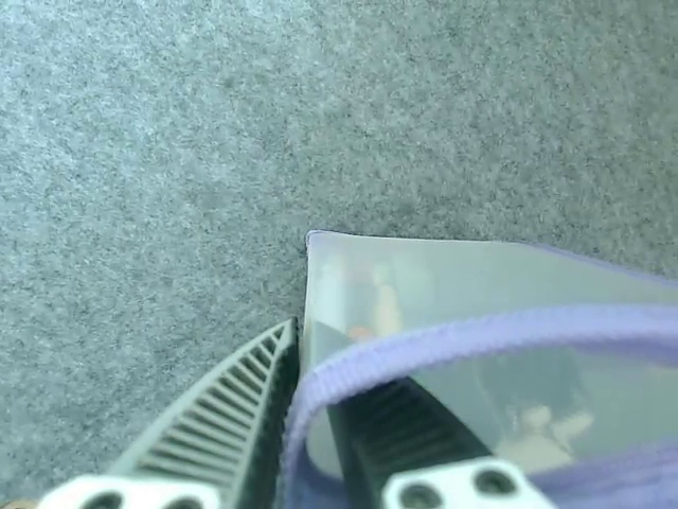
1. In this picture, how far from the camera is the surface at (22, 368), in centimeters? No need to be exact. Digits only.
25
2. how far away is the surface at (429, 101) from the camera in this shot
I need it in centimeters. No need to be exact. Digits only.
31
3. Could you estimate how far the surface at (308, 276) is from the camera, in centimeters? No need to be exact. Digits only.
28
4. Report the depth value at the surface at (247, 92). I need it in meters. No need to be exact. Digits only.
0.28
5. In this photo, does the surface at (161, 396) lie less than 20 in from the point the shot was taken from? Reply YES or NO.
YES
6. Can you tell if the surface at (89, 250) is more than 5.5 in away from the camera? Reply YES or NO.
YES
